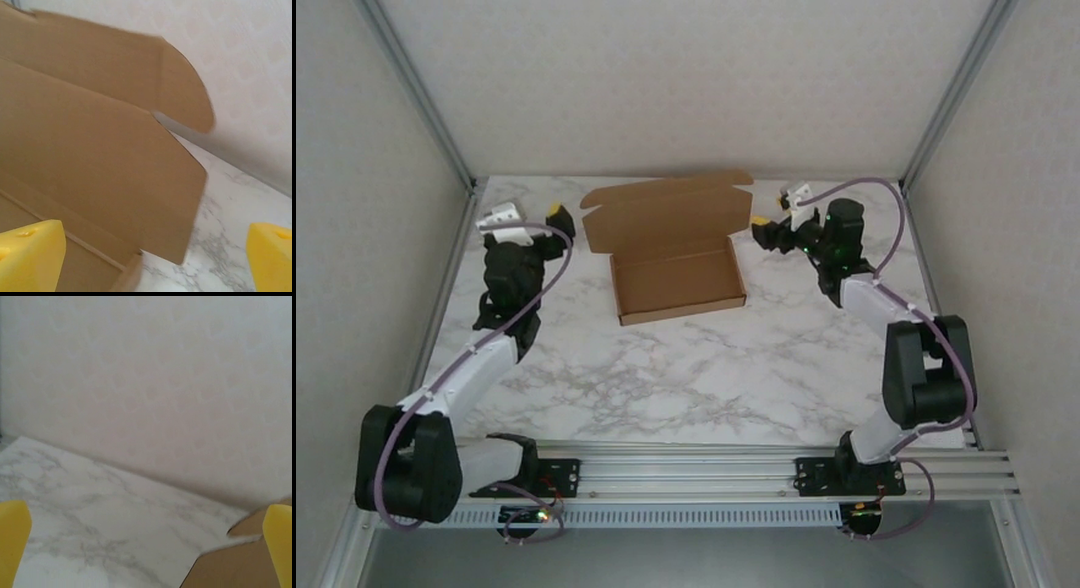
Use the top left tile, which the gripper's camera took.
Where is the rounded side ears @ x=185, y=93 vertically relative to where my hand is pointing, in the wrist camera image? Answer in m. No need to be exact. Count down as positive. -0.03
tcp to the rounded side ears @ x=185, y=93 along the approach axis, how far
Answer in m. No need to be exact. 0.07
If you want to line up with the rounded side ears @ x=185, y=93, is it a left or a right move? right
